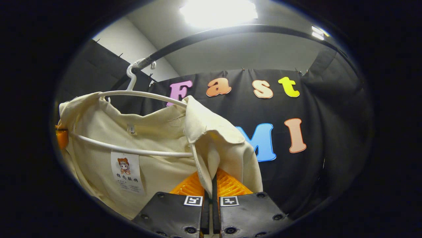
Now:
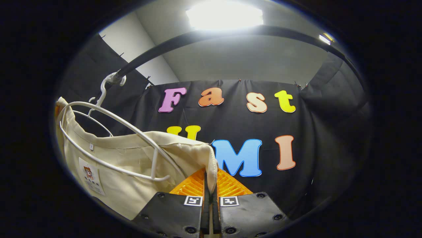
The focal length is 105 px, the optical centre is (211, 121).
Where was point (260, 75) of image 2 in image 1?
[260, 64]
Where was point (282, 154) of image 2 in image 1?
[292, 137]
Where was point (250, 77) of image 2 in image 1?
[253, 66]
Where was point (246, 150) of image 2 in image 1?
[259, 135]
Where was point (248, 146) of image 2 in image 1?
[260, 131]
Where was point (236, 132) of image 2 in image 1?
[247, 118]
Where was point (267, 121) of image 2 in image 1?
[274, 105]
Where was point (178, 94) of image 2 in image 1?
[184, 87]
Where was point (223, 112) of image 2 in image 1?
[232, 100]
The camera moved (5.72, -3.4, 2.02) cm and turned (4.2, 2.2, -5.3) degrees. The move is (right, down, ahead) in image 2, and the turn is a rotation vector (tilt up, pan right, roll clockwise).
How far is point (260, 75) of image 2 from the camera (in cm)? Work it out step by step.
Match in image 1: (260, 64)
Lens distortion: too large to triangulate
Depth ≈ 224.5 cm
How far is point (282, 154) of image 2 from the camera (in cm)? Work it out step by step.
Match in image 1: (292, 137)
Lens distortion: too large to triangulate
Depth ≈ 57.5 cm
